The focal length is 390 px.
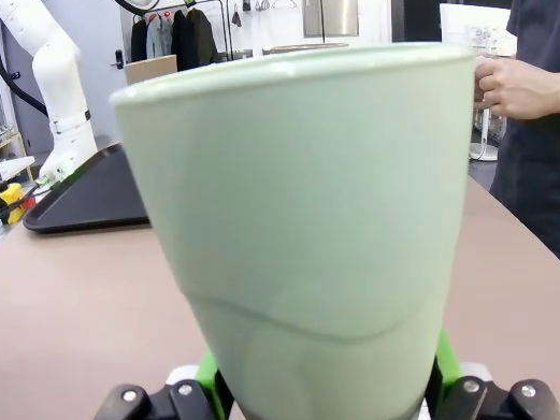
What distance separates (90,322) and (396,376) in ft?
0.831

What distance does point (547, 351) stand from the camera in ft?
0.621

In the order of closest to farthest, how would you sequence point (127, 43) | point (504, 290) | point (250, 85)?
point (250, 85) → point (504, 290) → point (127, 43)

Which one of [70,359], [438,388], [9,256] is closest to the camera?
[438,388]

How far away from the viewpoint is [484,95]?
1.449 feet

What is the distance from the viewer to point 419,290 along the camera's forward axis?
7.5 centimetres

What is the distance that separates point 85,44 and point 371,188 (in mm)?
4590

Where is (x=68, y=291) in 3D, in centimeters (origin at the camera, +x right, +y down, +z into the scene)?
(-18.9, 7.1, 30.1)

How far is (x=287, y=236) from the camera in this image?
0.209 feet

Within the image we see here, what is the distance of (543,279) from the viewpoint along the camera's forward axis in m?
0.251

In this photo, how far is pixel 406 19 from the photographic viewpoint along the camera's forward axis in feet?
13.240

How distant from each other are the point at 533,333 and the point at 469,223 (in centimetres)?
15.0

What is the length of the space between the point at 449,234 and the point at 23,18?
3.380 feet

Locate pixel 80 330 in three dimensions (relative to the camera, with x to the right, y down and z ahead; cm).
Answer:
(-15.4, 9.0, 25.7)

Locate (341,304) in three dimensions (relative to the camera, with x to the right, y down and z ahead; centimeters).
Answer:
(1.1, 1.8, 7.0)

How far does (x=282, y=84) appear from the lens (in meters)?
0.055

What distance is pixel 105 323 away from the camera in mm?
263

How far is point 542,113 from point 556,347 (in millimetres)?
325

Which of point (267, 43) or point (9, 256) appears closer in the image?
point (9, 256)

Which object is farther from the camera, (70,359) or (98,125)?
(98,125)

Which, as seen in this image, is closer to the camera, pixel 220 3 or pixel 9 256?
pixel 9 256

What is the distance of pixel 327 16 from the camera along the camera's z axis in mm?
3938

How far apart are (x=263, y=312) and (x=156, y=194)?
31mm
